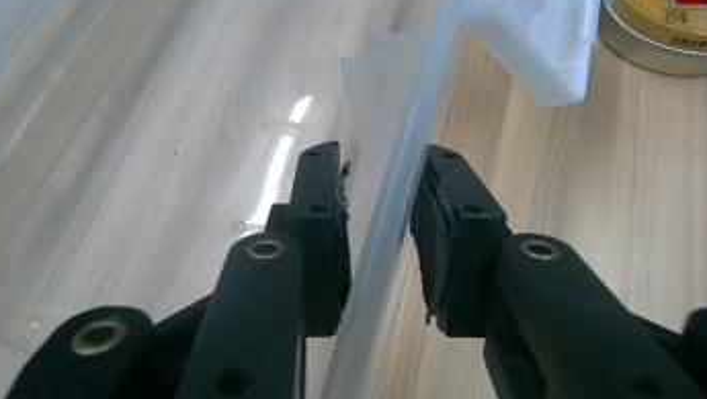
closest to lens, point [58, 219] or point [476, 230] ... point [476, 230]
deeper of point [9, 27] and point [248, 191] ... point [9, 27]
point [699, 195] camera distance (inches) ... 6.6
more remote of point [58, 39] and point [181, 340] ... point [58, 39]
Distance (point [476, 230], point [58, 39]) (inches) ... 10.7
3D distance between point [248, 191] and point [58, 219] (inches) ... 3.5
